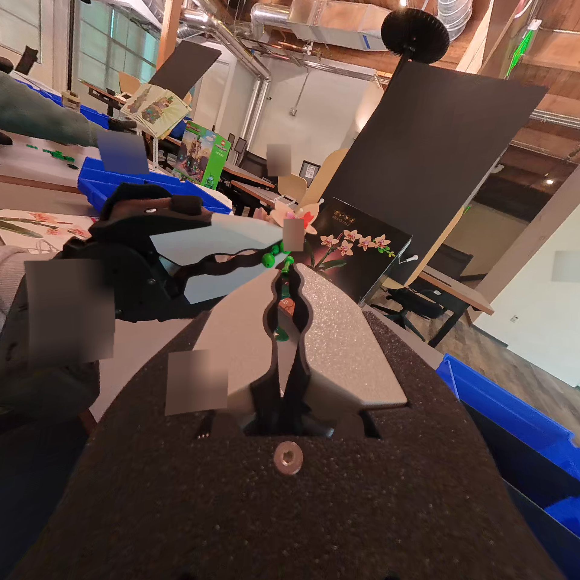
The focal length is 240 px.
The camera's distance to the green lego box at <204, 157> comes out to 1.0 metres.
From the lens, the black orchid set box at <354, 248> is about 0.5 metres away.
Out of pixel <107, 50> and pixel <571, 323>, the one further from the camera is pixel <107, 50>.
Between pixel <47, 94> and pixel <563, 238>, the one that comes first in depth is pixel <47, 94>.
The distance from the camera to pixel <357, 24> is 2.8 metres.
The distance from the green lego box at <204, 157> to pixel <563, 238> is 4.8 metres.
The scene depth at pixel <126, 77> is 3.0 metres.
